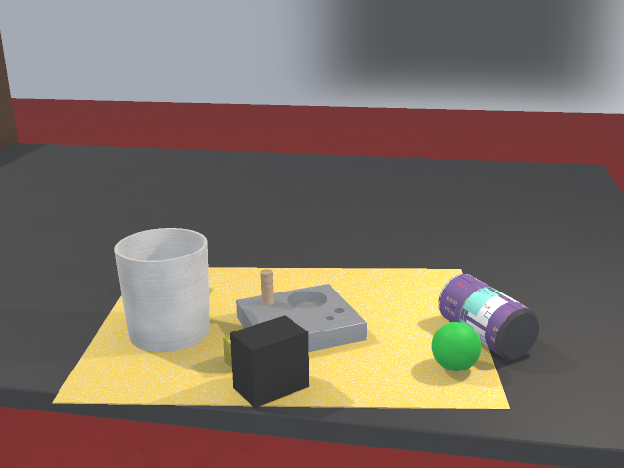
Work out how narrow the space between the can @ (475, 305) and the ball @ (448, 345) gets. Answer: 1.6 centimeters
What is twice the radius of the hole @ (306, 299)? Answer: 5.4 centimeters
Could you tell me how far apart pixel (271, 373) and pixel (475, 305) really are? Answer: 27.1 centimeters
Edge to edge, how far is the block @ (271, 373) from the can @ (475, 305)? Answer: 21.4 centimeters
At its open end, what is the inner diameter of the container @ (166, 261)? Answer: 10.5 centimeters
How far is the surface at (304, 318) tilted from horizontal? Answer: 0 deg
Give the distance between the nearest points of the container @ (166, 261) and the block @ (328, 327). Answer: 4.0 centimeters
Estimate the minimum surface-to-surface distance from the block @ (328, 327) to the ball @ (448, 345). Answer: 9.2 centimeters
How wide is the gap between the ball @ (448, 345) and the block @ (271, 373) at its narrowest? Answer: 14.7 centimeters
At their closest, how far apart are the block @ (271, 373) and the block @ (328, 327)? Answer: 2.8 centimeters
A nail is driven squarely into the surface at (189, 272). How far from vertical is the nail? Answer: 88 deg
